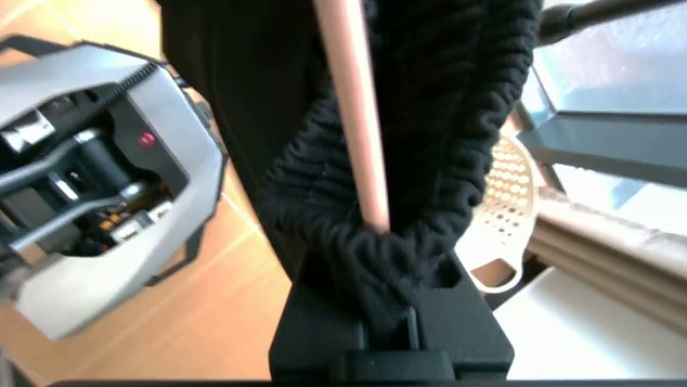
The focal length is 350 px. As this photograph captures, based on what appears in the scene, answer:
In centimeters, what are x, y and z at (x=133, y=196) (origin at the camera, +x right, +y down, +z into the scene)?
(-51.2, 0.8, 84.2)

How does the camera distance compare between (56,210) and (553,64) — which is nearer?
(56,210)

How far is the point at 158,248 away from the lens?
0.832m

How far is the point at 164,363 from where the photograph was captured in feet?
3.907

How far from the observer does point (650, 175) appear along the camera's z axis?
31.70 inches

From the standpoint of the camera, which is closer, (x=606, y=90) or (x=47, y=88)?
(x=47, y=88)

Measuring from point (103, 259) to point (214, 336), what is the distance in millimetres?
547

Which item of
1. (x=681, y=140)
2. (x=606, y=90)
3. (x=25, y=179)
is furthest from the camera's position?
(x=606, y=90)

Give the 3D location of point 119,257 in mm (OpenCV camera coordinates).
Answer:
(-528, 151, 811)

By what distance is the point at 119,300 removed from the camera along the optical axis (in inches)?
33.23

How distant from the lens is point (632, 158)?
0.841m

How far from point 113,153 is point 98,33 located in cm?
36.8

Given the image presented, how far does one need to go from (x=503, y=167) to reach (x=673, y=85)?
41.8 cm

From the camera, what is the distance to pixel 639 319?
1.012 m

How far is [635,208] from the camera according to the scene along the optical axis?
123.3 cm

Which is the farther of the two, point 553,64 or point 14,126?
point 553,64

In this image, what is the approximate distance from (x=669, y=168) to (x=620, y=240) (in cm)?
21.9

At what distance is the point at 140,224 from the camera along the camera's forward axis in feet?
2.863

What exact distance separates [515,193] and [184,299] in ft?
3.611

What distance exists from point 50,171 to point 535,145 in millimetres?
1314

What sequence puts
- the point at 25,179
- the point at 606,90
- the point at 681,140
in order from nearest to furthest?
the point at 25,179 → the point at 681,140 → the point at 606,90

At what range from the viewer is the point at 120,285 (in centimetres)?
82.6

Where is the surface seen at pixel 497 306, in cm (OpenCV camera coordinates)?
(59.9, 43.8, 135.3)
